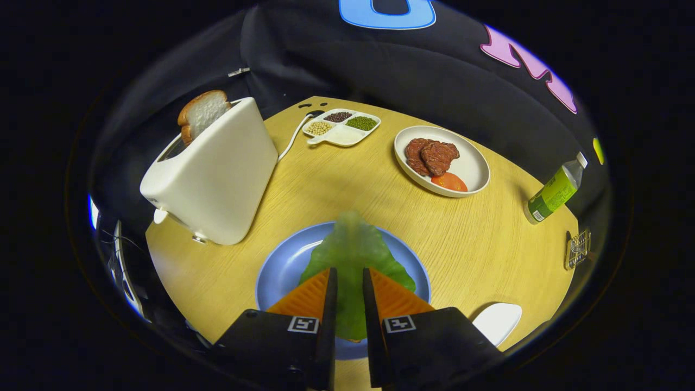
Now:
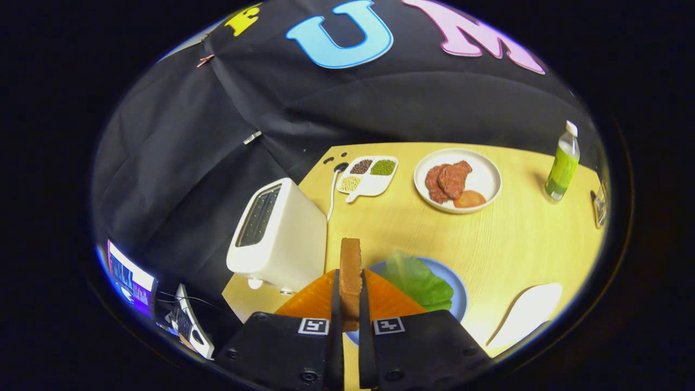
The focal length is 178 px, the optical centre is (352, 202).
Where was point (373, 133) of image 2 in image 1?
[364, 93]
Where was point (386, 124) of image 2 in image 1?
[383, 88]
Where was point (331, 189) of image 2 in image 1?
[296, 130]
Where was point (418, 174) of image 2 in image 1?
[400, 139]
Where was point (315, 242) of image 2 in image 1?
[252, 180]
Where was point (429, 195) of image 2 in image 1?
[406, 162]
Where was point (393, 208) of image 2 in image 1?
[359, 166]
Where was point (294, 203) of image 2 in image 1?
[243, 122]
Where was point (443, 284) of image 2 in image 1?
[402, 274]
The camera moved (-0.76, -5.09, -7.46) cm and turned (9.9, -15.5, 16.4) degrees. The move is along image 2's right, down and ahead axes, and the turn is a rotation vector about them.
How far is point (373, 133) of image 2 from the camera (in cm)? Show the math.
Match in image 1: (364, 93)
Lens distortion: too large to triangulate
Depth ≈ 62.8 cm
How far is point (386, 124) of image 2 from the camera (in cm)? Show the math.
Match in image 1: (383, 88)
Lens distortion: too large to triangulate
Depth ≈ 56.5 cm
